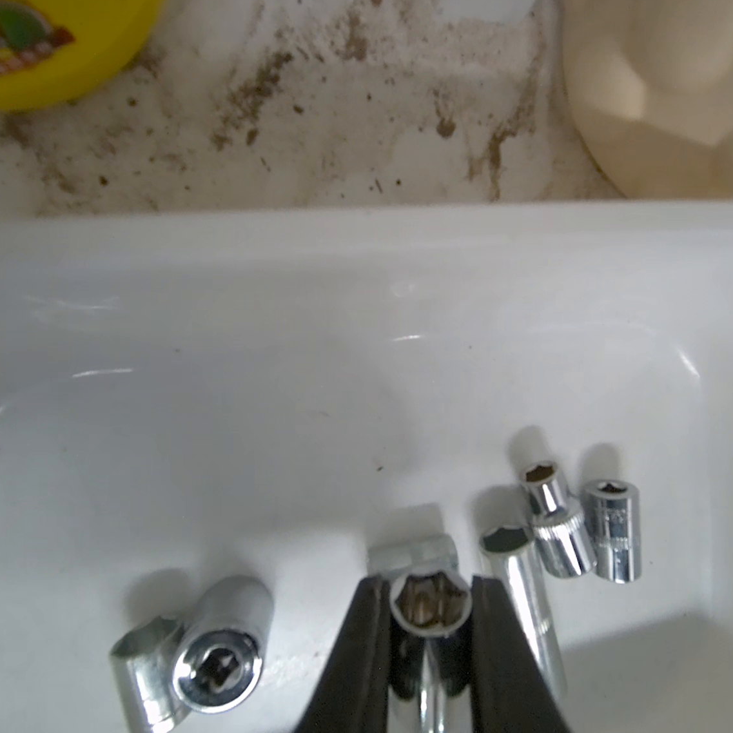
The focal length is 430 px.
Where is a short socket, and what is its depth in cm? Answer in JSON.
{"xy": [610, 498], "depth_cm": 13.1}
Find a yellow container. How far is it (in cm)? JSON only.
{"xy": [0, 33], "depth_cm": 6.7}
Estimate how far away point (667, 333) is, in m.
0.14
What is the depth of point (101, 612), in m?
0.11
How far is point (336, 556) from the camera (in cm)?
12.3
